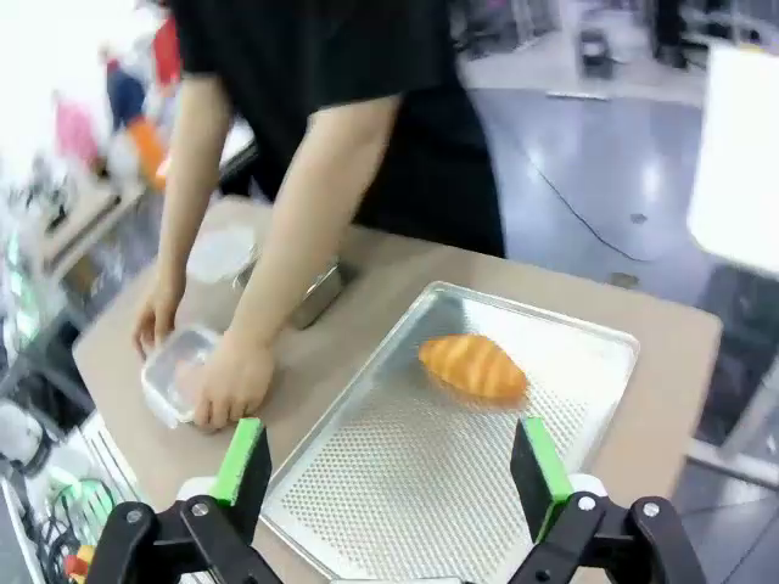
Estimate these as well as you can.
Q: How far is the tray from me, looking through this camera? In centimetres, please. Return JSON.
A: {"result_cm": 44.8}
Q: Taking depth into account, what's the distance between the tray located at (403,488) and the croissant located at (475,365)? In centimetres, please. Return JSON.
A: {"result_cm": 15.6}
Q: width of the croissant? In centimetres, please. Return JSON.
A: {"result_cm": 6.6}
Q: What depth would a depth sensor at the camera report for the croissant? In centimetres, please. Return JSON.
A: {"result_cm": 47.8}
